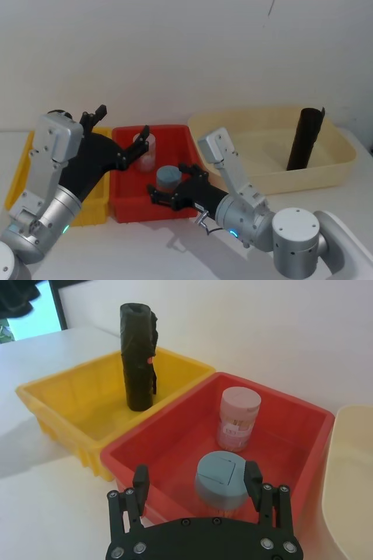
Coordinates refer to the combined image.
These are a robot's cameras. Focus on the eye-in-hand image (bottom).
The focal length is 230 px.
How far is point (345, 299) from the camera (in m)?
0.297
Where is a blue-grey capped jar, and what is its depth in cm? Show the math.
Position in the image: (221, 481)
Edge pixels: (221, 450), (221, 509)
Span in pixels = 509 - 450 = 59 px
Actual span ≈ 5.1 cm
Distance from the camera = focal length * actual span / span in pixels = 230 * 5.1 / 59 = 19.9 cm
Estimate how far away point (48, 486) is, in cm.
27.2
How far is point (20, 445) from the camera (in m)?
0.315
